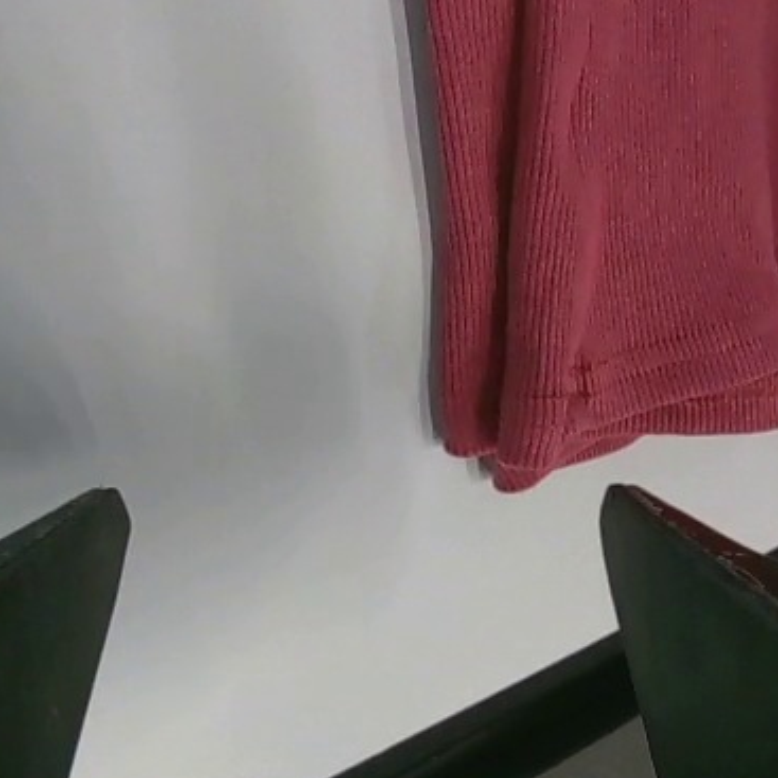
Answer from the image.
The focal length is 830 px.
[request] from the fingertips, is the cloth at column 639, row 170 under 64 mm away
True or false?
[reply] false
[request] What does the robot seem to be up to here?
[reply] It seems to be handling or folding a piece of fabric on a table, though the exact task isn't clear.
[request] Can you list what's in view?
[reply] A folded red ribbed fabric item, a pale tabletop with a black edge, and two dark gripper fingers.
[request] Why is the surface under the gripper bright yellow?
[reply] It isn't yellow; it's whitish-grey.
